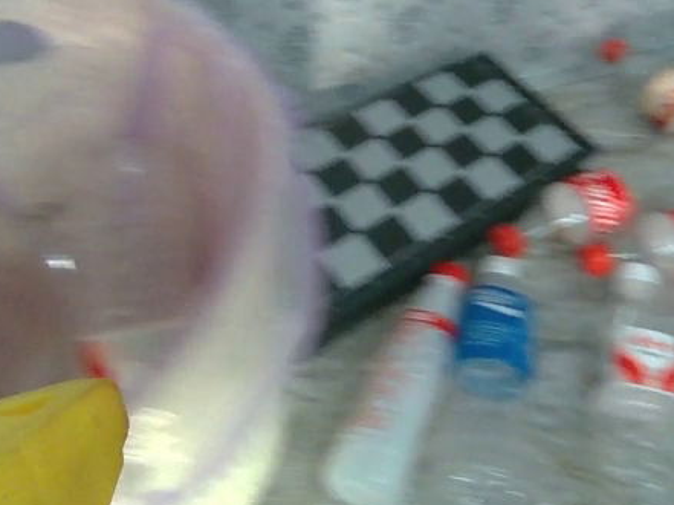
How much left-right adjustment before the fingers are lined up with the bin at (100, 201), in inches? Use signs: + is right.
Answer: -7.7
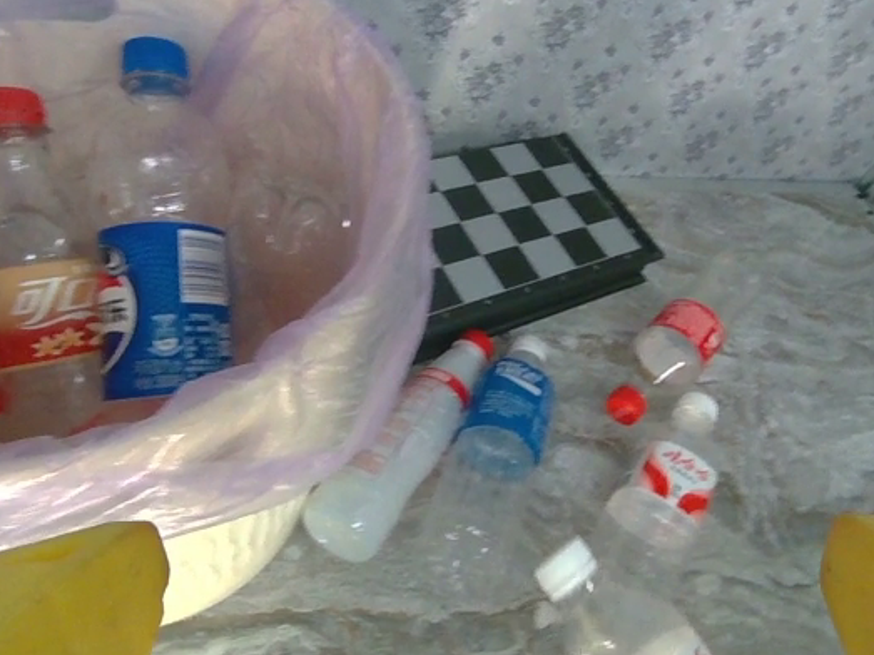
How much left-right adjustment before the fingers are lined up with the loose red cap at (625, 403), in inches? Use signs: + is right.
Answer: 4.3
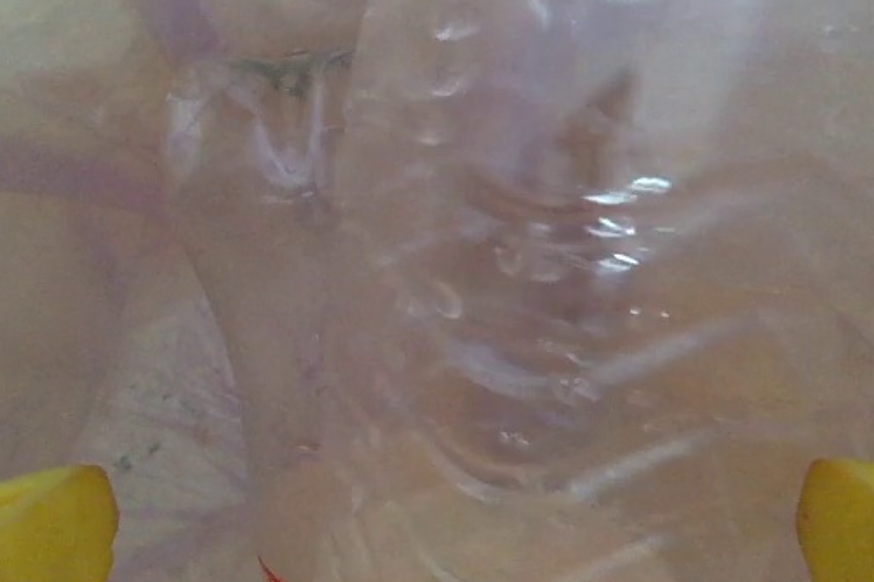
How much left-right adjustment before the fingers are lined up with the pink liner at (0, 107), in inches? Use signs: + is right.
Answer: -7.3
